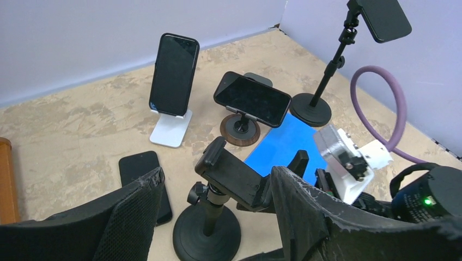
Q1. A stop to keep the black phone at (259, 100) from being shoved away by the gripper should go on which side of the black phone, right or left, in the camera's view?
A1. right

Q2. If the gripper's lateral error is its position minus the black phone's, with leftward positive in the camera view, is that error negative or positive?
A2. positive

